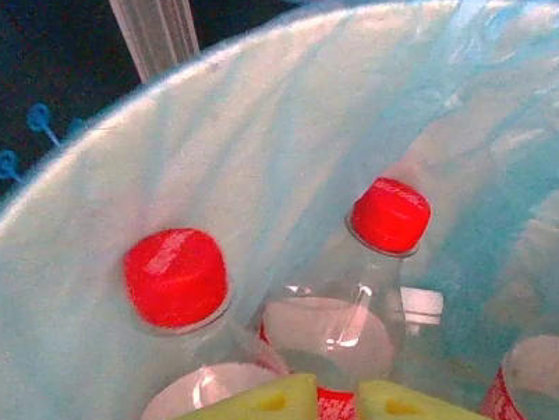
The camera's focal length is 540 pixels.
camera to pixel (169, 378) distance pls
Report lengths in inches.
Approximately 7.5 in
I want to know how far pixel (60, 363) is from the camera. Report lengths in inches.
Approximately 5.7 in
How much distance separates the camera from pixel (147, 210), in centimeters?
Approximately 15.1 cm
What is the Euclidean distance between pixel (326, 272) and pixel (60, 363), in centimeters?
Approximately 12.6 cm
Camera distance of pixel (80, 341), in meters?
Approximately 0.150 m
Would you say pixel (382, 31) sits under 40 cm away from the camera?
Yes
